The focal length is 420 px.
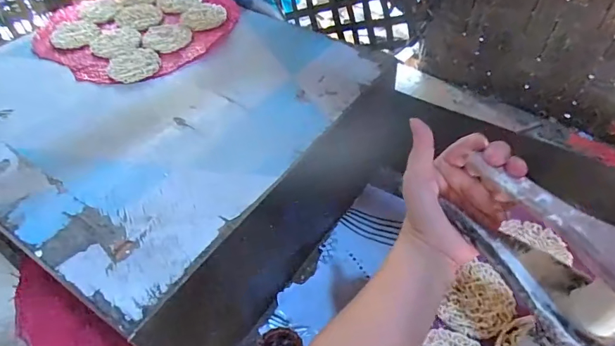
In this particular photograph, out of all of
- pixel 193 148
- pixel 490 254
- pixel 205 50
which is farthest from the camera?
pixel 205 50

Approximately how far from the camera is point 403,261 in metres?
0.348

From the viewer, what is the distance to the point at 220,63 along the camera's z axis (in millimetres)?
646

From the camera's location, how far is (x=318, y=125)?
0.556 meters

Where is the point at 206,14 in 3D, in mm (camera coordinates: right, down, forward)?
(-178, -280, 738)

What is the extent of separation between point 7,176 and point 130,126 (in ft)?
0.495

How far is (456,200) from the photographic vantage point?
0.363 metres

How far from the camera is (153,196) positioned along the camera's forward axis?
1.575 ft

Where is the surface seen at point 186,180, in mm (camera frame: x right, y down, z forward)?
(-143, 9, 494)

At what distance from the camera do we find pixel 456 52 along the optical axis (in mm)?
805

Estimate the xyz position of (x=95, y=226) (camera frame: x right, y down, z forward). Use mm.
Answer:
(-227, 58, 449)

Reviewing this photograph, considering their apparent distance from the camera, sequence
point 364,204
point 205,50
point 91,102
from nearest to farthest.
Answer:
point 91,102 < point 205,50 < point 364,204

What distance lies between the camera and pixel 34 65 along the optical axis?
66.0 cm

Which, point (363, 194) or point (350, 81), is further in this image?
point (363, 194)

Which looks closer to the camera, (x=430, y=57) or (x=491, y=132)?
(x=491, y=132)

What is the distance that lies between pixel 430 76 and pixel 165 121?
0.547m

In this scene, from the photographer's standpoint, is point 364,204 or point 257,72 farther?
point 364,204

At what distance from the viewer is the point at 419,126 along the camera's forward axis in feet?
1.187

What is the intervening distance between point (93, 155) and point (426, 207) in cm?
41.4

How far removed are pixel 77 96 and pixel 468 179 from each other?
1.801 ft

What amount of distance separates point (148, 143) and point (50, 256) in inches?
7.16

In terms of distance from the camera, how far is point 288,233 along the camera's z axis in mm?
691

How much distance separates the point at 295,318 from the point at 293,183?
0.216 metres
